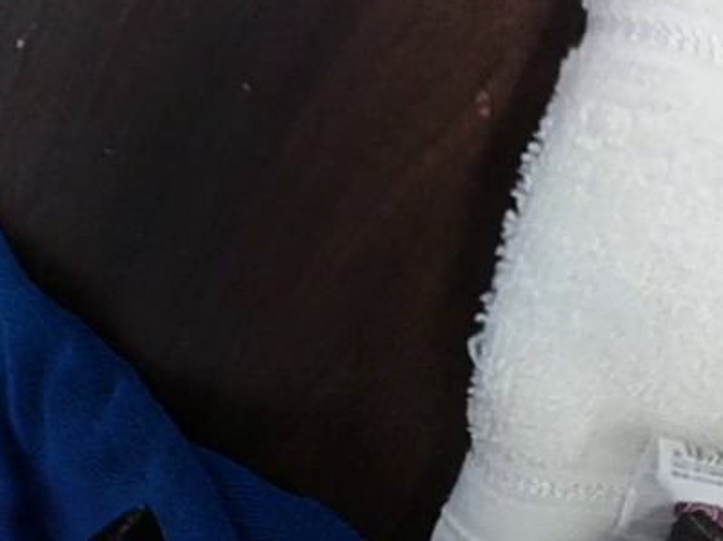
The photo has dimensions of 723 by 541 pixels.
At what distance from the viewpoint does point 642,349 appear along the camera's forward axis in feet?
0.279

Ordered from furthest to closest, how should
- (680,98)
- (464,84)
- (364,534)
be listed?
1. (364,534)
2. (464,84)
3. (680,98)

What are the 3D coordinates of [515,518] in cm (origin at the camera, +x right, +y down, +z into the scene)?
(2.5, 4.2, 9.6)

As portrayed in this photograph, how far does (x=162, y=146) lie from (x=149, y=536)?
8.3 cm

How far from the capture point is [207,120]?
4.96 inches

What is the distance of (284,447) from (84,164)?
0.087 meters

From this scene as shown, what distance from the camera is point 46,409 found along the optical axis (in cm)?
15.2

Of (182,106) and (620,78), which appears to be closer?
(620,78)

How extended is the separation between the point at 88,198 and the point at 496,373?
0.366 feet

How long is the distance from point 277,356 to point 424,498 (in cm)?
4.2

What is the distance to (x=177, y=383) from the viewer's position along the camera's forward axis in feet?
0.464

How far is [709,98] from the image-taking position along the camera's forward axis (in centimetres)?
7.7

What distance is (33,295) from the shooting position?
0.151 m

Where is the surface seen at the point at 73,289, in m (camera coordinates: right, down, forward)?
(-0.079, 0.006, 0.155)

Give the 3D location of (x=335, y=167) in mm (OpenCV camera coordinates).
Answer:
(-5, -19, 114)

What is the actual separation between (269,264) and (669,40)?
0.085 m

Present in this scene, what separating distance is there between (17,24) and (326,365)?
0.453 feet

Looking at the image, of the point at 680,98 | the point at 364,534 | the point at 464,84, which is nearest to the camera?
the point at 680,98

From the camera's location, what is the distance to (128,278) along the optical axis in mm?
144

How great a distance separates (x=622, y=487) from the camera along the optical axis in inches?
3.51

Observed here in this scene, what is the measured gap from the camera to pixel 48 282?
160 mm

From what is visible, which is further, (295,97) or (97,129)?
(97,129)

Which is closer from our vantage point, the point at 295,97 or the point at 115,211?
the point at 295,97
